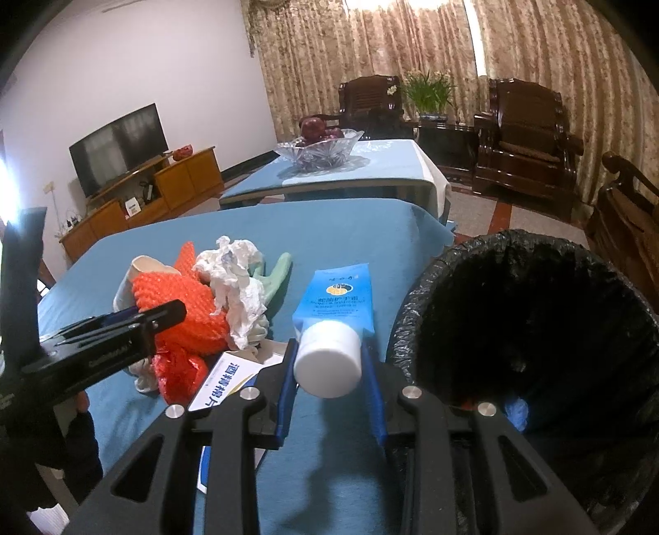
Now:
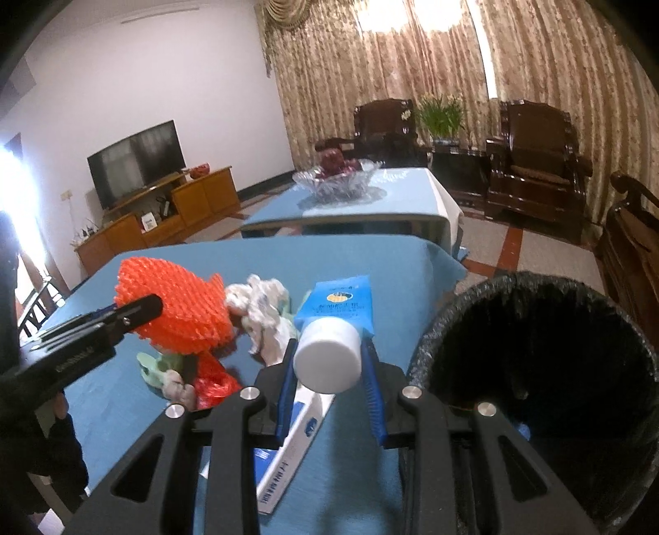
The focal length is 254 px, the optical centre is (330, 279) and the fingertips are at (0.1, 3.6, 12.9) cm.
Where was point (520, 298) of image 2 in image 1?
[515, 258]
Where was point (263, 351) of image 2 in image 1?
[228, 314]
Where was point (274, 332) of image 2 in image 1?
[238, 292]
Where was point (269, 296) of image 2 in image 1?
[236, 253]
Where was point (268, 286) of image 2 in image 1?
[237, 244]
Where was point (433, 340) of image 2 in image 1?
[421, 296]
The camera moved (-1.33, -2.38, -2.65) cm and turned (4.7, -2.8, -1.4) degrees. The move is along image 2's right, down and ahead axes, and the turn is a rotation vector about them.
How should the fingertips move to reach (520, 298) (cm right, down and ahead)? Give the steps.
In image 1: (515, 258)
Lens distortion: too large to triangulate
Depth ~ 24.3 cm
Right of the camera ~ 23.2 cm
Down from the camera ~ 2.3 cm
Offset = (right, down, depth) - fingertips = (23.2, 2.3, 24.3) - (0.1, 3.6, 12.9) = (23.1, -1.3, 11.4) cm
Would closing now pinch that exact spot? no
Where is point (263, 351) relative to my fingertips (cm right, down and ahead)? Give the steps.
In image 1: (228, 314)
Lens distortion: too large to triangulate
Depth ~ 22.7 cm
Right of the camera ~ -6.3 cm
Down from the camera ~ 6.7 cm
Offset = (right, down, depth) - fingertips = (-6.3, 6.7, 22.7) - (0.1, 3.6, 12.9) = (-6.4, 3.1, 9.8) cm
Would closing now pinch that exact spot? no
